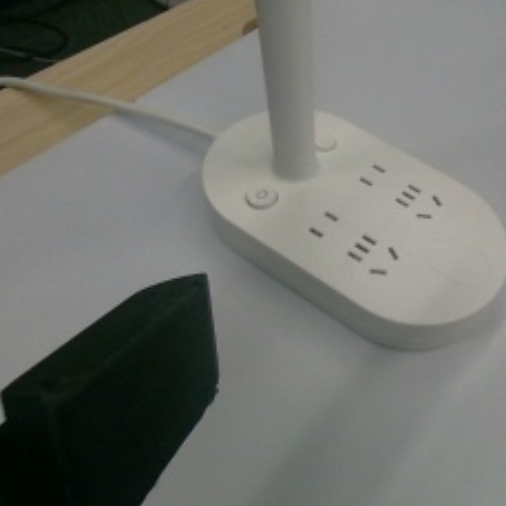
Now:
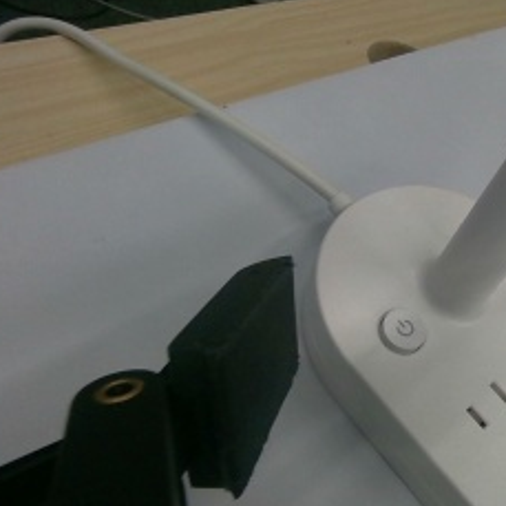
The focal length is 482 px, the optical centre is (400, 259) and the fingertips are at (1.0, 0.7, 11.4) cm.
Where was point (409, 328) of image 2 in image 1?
[264, 193]
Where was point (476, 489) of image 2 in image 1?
[317, 268]
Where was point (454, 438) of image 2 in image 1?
[301, 246]
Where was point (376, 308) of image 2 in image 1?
[243, 187]
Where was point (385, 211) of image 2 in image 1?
[244, 133]
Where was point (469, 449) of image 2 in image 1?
[312, 250]
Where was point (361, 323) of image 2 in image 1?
[234, 198]
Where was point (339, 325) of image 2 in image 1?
[219, 202]
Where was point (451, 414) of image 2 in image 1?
[299, 234]
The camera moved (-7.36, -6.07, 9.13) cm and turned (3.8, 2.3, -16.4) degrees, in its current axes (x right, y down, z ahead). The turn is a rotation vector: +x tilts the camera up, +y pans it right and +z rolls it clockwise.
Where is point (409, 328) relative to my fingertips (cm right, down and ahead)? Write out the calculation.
Match in image 1: (264, 193)
Lens distortion: small
Without the rotation = (264, 193) rotated by (-3.8, -2.3, 16.4) degrees = (264, 186)
Disparity in x = 264 - 409 = -145 px
Pixels from centre = 264 - 400 = -136 px
Depth = (focal length × move right - pixels from centre × move ahead) / disparity = (482 × (-7.36) - (-136) × 9.13) / (-145) = (-3547.52 - (-1241.68)) / (-145) = -2305.84 / (-145) = 15.9 cm
Right of the camera = (x - centre x) × depth / focal length = (409 - 400) × 15.9 / 482 = 0.3 cm
Down from the camera = (y - centre y) × depth / focal length = (328 - 259) × 15.9 / 482 = 2.3 cm
From the fingertips = (right, down, depth) - fingertips = (0.3, 2.3, 15.9) - (1.0, 0.7, 11.4) = (-0.7, 1.6, 4.5) cm
Is that point where the fingertips would close? no
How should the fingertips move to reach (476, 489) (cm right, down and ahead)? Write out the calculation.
Match in image 1: (317, 268)
Lens distortion: small
Without the rotation = (317, 268) rotated by (-3.8, -2.3, 16.4) degrees = (293, 273)
Disparity in y = 273 - 489 = -216 px
Pixels from centre = 273 - 259 = 14 px
Depth = (focal length × move down - pixels from centre × move ahead) / disparity = (482 × (-6.07) - 14 × 9.13) / (-216) = (-2925.74 - 127.82) / (-216) = -3053.56 / (-216) = 14.1 cm
Right of the camera = (x - centre x) × depth / focal length = (476 - 400) × 14.1 / 482 = 2.2 cm
Down from the camera = (y - centre y) × depth / focal length = (489 - 259) × 14.1 / 482 = 6.7 cm
From the fingertips = (right, down, depth) - fingertips = (2.2, 6.7, 14.1) - (1.0, 0.7, 11.4) = (1.2, 6.0, 2.7) cm
Is that point where the fingertips would close? no
